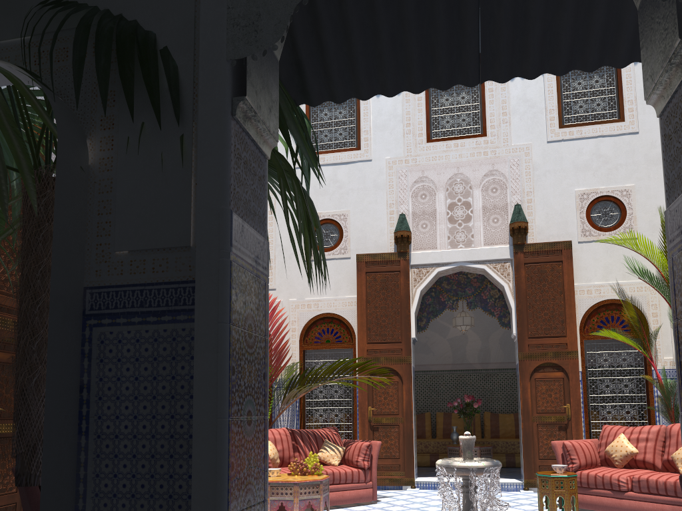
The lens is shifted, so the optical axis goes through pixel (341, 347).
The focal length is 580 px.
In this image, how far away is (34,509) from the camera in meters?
2.44

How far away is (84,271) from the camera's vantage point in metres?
1.84

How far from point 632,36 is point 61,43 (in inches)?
80.4

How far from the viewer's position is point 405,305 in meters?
6.23

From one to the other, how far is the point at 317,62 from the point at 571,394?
4.45 meters

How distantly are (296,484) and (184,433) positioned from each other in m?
2.55

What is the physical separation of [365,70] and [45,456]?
1871 millimetres

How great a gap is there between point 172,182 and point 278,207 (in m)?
5.07

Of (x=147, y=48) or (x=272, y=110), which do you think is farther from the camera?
(x=147, y=48)

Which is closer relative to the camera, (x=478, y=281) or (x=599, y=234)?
(x=599, y=234)

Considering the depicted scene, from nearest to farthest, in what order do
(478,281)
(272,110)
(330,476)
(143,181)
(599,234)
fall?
(272,110)
(143,181)
(330,476)
(599,234)
(478,281)

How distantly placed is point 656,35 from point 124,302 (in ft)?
5.29

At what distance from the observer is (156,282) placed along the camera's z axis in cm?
179

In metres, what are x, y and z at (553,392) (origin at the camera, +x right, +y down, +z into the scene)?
(2.12, 0.45, 5.84)

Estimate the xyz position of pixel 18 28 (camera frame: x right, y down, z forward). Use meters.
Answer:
(-1.11, -1.09, 2.00)

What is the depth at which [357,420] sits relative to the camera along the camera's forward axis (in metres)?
6.27

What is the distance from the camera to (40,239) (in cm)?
228

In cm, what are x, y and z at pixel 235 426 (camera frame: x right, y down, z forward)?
(-26, 19, 143)

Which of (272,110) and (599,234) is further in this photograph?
(599,234)

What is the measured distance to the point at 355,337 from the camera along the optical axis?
6376 mm

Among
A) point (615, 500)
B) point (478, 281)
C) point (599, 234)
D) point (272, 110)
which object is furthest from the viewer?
point (478, 281)

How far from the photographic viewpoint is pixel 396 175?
6478mm

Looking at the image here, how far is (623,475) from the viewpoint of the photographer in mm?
4421
